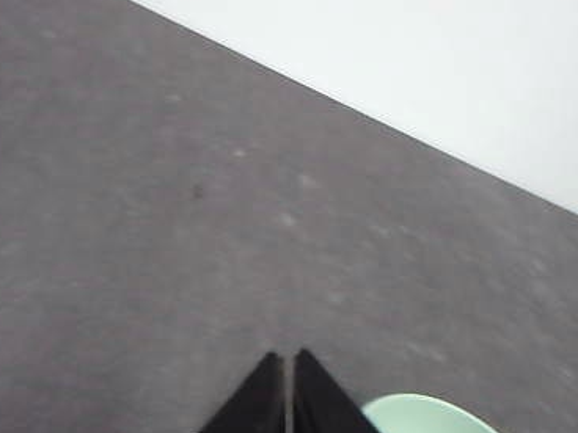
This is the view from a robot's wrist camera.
Input: From this vantage point, how far off is point (171, 364)?
Output: 15.5 inches
Input: Can you tell how far point (222, 424) is from the camera?
Output: 3.8 inches
Input: how far away is point (267, 349) from point (171, 364)
Output: 2.7 inches
Input: Given point (217, 229) and point (267, 349), return the one closer to the camera.
Output: Point (267, 349)
Input: From where this photo was taken, how far away is point (212, 303)?
Output: 17.6 inches
Input: 30 inches: is point (112, 403) farther than that from the camera?
Output: No
Input: I need the actual distance from point (212, 303) to point (217, 229), not the on-screen one.
Output: 2.9 inches
Input: Say the depth of point (390, 168).
Output: 28.5 inches
